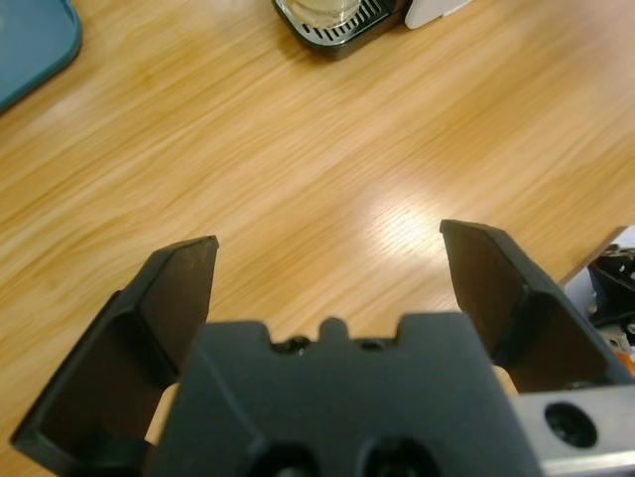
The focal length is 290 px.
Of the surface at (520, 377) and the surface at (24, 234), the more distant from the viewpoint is the surface at (24, 234).
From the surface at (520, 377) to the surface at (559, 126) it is 31.0 cm.
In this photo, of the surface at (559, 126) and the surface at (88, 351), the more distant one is the surface at (559, 126).
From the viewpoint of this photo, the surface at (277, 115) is 25.0 cm away.
